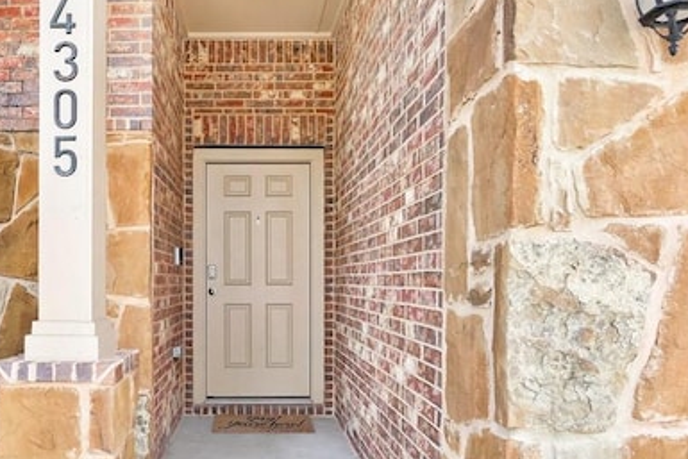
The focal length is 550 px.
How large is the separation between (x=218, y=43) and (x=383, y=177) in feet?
6.93

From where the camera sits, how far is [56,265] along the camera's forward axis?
5.81ft

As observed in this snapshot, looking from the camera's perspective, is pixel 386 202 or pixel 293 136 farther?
pixel 293 136

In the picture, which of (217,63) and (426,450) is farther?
(217,63)

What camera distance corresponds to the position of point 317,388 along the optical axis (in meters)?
4.16

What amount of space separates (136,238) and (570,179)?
213 centimetres

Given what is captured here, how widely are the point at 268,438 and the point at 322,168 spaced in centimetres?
203

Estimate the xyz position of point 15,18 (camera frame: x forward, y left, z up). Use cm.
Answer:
(287, 180, 115)

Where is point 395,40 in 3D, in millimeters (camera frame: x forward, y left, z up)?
(2588, -210, 833)

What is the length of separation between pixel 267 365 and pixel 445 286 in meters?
2.65

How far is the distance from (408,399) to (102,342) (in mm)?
1209

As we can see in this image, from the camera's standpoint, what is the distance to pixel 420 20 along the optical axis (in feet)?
7.27

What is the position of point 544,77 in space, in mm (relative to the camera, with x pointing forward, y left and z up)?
(1417, -457, 351)

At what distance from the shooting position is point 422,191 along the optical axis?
2.14 m

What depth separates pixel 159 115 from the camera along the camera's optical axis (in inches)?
123

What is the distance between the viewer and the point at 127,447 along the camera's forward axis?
1.88 m

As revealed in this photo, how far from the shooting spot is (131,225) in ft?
9.12

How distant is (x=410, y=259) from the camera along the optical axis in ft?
7.49

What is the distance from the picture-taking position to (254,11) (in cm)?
387

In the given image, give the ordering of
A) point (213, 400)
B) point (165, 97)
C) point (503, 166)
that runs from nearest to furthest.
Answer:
1. point (503, 166)
2. point (165, 97)
3. point (213, 400)

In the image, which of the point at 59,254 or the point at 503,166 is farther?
the point at 59,254

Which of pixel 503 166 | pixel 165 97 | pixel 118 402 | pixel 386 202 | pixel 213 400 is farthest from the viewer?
pixel 213 400

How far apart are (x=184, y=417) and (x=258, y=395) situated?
1.91 ft
